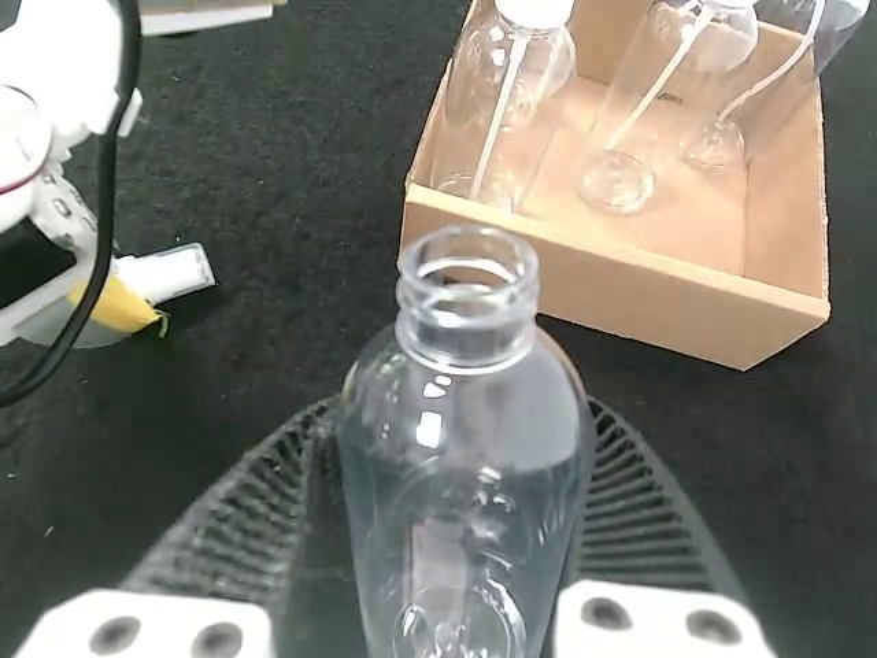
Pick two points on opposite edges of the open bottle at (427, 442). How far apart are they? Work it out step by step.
Actual span ≈ 4.4 cm
Edges: (337, 442), (585, 442)
Span in pixels = 585 - 337 = 248 px
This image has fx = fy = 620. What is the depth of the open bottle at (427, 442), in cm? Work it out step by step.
Distance from the camera = focal length × actual span / span in pixels = 620 × 4.4 / 248 = 11.0 cm
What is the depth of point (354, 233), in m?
0.273
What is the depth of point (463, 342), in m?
0.100
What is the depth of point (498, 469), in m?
0.104
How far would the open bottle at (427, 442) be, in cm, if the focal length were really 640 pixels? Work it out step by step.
Distance from the camera = focal length × actual span / span in pixels = 640 × 4.4 / 248 = 11.4 cm
